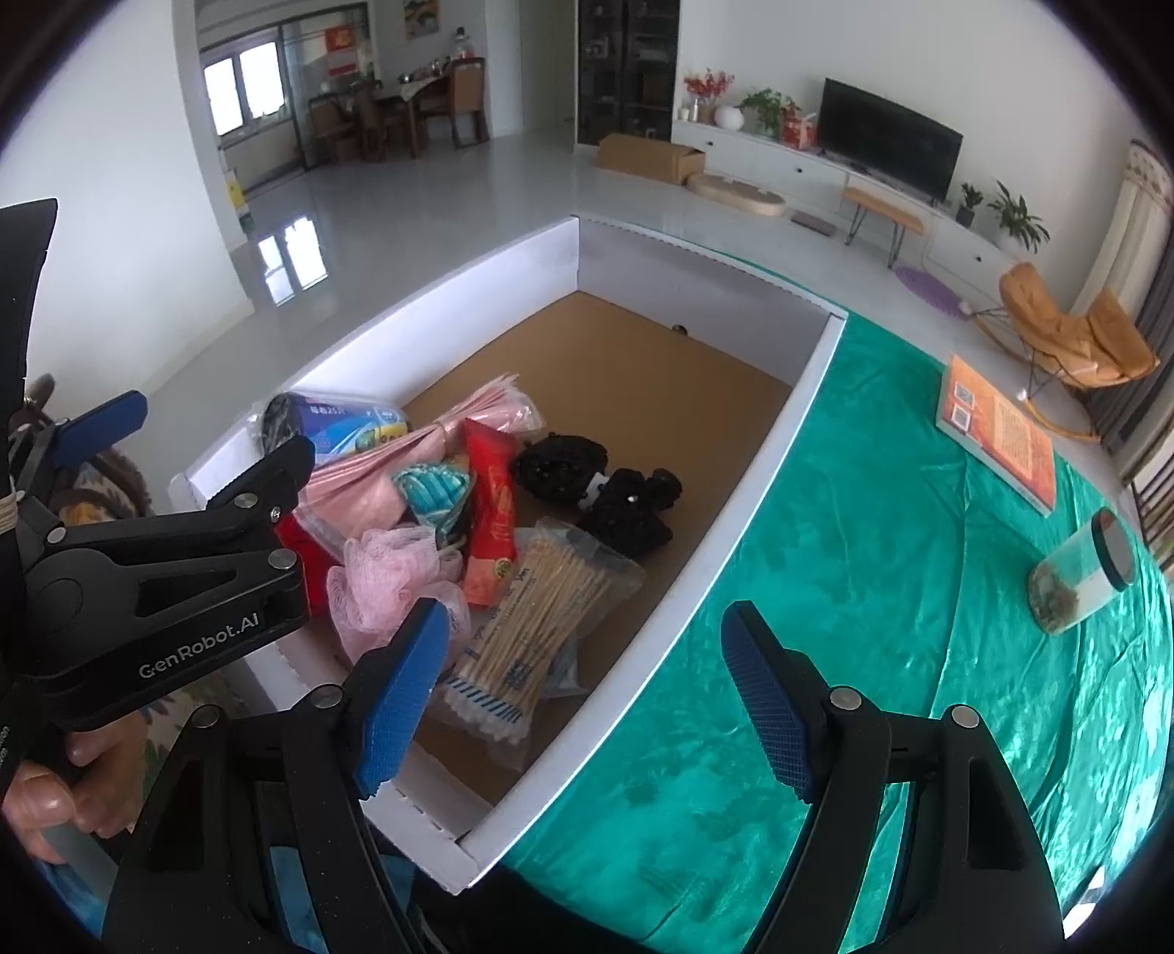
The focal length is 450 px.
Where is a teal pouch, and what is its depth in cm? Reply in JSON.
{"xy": [434, 489], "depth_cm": 27.0}
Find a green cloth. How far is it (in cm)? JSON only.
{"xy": [881, 588], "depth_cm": 28.0}
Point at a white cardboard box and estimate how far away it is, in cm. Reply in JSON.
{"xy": [778, 434], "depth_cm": 24.1}
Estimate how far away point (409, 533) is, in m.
0.240
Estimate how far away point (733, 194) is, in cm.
209.0
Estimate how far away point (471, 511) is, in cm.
28.4
